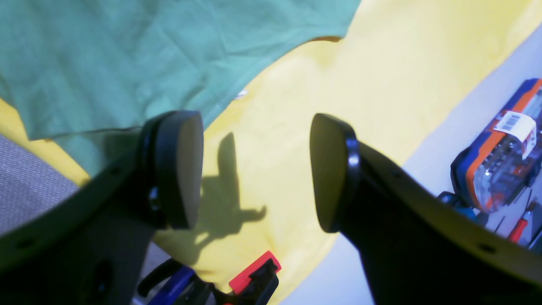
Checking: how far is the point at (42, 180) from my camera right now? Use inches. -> 31.3
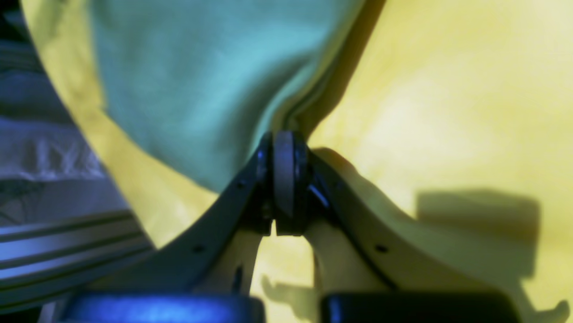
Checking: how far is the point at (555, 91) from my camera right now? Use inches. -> 3.9
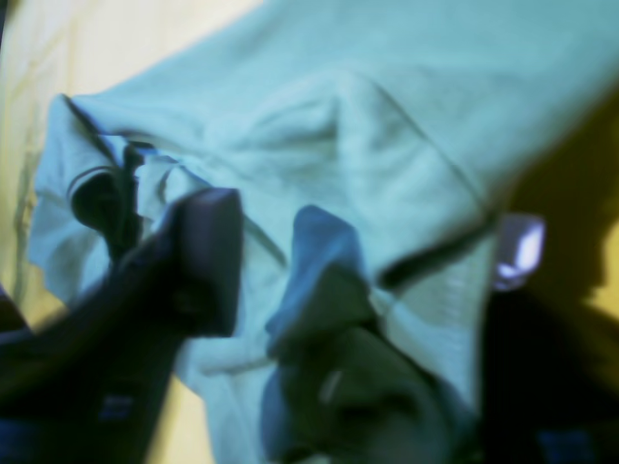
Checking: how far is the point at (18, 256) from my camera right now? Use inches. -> 13.8
